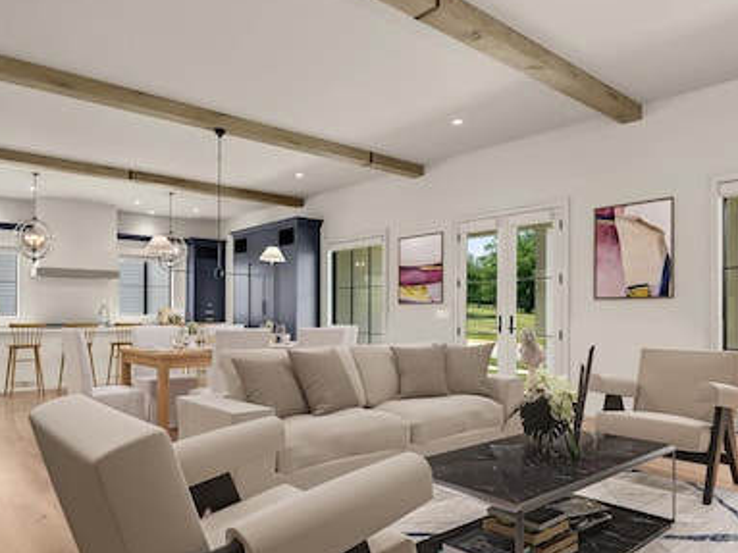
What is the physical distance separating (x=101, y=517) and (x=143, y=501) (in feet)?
0.36

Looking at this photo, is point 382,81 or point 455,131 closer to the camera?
point 382,81

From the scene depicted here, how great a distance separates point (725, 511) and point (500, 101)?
3.62 m

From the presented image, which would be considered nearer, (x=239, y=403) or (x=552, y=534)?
(x=552, y=534)

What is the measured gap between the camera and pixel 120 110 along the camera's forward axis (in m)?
5.50

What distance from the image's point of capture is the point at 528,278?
6.33m

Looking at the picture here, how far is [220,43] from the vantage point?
416 centimetres

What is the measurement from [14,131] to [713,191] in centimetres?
660

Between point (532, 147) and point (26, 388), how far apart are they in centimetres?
688

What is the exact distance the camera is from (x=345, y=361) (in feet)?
12.4

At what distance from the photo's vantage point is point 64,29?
12.9ft

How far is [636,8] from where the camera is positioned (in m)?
3.65

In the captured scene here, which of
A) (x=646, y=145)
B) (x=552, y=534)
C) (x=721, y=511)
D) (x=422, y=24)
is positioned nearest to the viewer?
(x=552, y=534)

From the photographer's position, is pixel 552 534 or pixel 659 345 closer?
pixel 552 534

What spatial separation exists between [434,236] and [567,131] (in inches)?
81.8

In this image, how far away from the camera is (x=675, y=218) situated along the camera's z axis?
16.8 feet

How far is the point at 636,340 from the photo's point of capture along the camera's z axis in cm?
535

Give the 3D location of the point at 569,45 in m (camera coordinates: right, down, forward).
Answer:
(1.40, -1.61, 4.18)

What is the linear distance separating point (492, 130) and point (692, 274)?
236 centimetres

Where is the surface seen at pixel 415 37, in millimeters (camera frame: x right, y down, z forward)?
(317, -1621, 4088)

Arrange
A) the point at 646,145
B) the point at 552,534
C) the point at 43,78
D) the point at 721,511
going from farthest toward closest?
the point at 646,145 → the point at 43,78 → the point at 721,511 → the point at 552,534

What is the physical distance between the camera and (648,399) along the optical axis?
391 centimetres

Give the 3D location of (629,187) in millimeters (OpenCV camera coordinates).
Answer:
(2372, -803, 5434)
